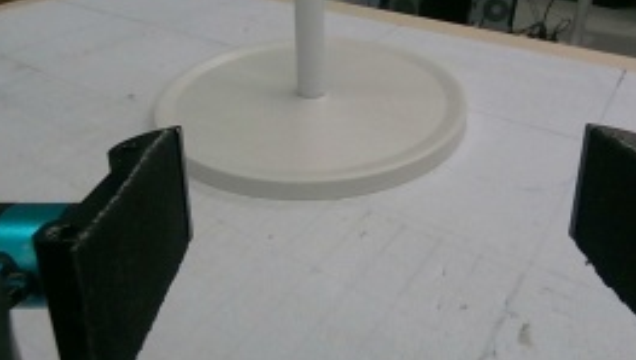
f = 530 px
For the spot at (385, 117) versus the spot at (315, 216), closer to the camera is the spot at (315, 216).
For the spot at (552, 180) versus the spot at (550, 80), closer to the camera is the spot at (552, 180).
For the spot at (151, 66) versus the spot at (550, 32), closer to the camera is the spot at (151, 66).
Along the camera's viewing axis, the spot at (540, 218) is 10.4 inches out.
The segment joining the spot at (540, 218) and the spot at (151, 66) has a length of 12.8 inches.
